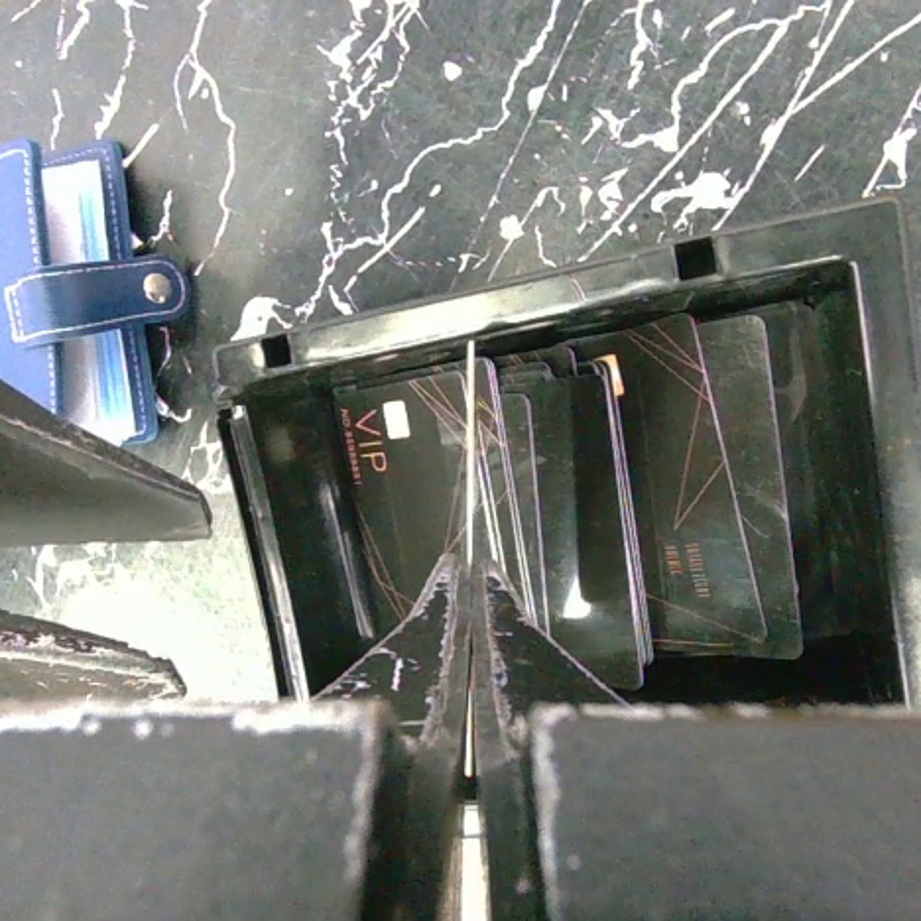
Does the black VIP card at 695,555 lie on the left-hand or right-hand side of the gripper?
Right.

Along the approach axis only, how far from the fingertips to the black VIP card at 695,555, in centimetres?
3.4 centimetres.

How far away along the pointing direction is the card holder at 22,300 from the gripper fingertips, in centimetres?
11.3 centimetres.

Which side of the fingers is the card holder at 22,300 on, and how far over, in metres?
Left by 0.139 metres.

